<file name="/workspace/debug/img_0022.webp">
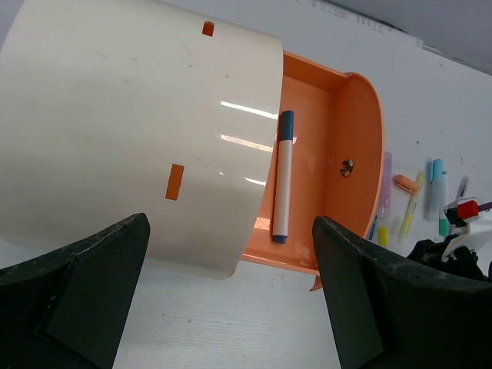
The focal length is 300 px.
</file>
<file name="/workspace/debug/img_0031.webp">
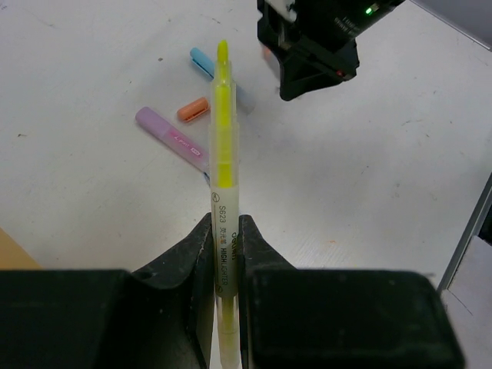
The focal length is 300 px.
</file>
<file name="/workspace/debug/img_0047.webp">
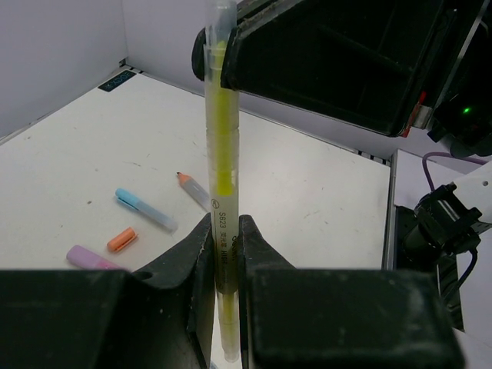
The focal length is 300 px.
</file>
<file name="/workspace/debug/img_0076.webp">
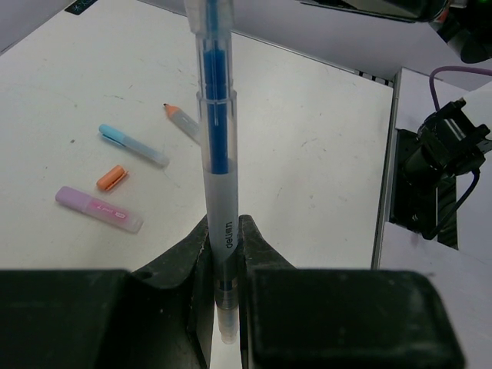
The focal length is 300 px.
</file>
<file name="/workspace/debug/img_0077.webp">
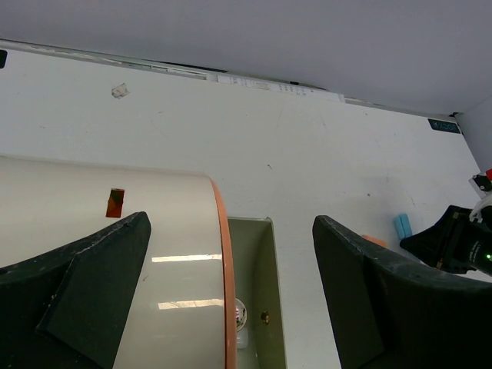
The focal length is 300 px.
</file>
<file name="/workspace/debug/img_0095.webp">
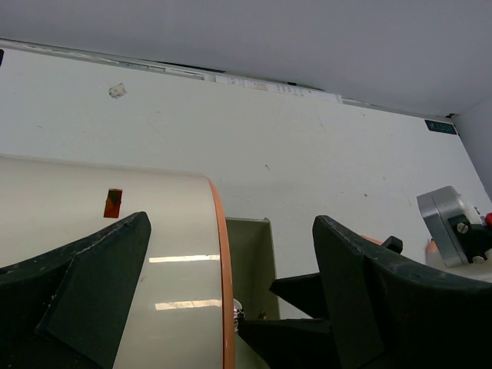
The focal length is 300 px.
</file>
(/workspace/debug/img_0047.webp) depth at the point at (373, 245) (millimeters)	524
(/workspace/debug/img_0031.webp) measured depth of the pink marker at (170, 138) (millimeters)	379
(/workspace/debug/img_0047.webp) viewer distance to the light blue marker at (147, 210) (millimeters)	484
